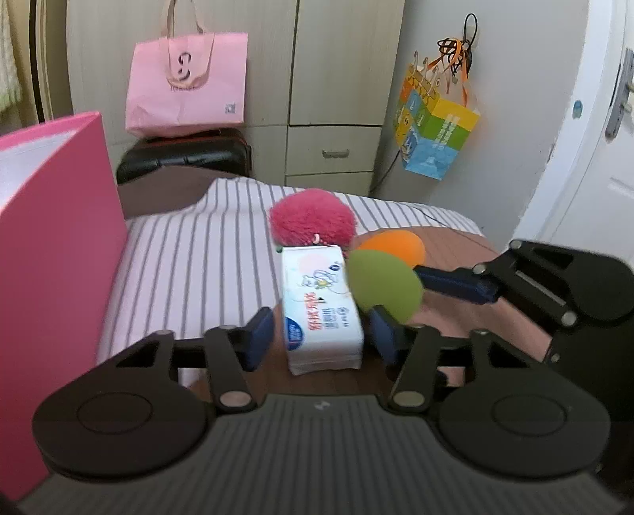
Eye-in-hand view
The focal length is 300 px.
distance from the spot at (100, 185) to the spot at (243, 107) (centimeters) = 57.7
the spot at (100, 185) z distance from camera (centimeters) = 15.8
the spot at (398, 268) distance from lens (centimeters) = 16.9
